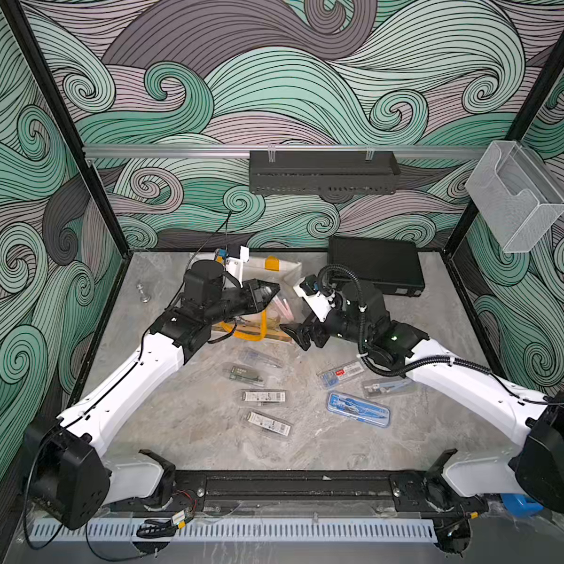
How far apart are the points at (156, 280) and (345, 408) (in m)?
0.718
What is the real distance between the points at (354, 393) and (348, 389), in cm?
1.9
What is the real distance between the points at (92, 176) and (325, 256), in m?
0.788
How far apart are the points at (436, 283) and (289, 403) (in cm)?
65.1
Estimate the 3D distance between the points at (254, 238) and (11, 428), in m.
0.851
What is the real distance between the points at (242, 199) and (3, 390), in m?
0.798
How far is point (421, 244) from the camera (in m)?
1.273
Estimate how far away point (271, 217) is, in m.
1.174
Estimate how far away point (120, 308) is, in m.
1.082
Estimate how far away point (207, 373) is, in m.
0.936
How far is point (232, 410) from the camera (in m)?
0.873
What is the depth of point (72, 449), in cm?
39.6
